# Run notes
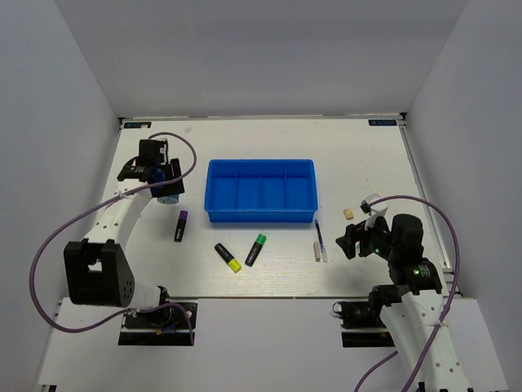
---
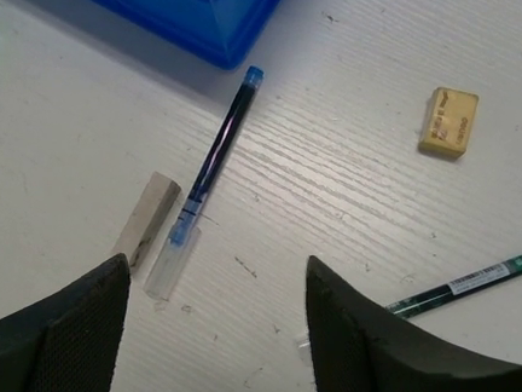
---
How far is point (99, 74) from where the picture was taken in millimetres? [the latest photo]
290 millimetres

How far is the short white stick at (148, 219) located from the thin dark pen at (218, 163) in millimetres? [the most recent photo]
51 millimetres

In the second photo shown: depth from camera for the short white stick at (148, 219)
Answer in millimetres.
250 millimetres

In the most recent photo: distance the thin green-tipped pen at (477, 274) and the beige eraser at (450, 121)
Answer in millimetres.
80 millimetres

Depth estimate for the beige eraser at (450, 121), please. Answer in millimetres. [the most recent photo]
255 millimetres

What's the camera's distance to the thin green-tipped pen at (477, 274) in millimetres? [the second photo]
245 millimetres

